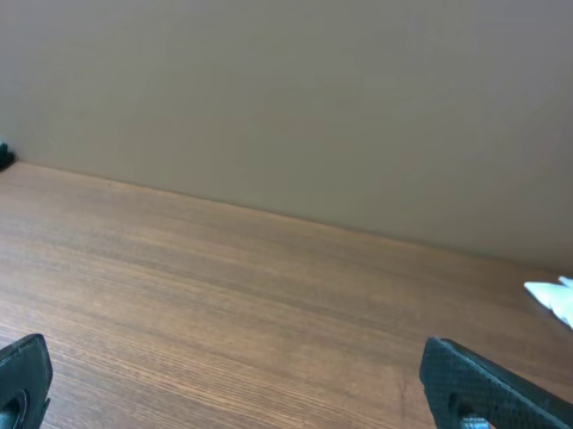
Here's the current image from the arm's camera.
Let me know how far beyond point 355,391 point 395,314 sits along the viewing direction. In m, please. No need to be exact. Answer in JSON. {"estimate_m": 0.11}
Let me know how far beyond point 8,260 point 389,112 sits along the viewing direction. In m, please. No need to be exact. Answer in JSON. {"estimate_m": 0.13}
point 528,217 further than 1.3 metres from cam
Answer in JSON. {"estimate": false}
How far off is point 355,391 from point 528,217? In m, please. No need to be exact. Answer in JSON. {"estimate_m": 0.40}
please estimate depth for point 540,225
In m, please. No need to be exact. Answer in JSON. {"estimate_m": 0.58}
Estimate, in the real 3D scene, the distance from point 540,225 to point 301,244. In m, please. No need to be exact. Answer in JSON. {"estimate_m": 0.33}
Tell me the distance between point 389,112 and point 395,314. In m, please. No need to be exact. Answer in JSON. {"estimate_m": 0.27}
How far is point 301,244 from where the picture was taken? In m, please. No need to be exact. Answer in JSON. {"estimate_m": 0.56}
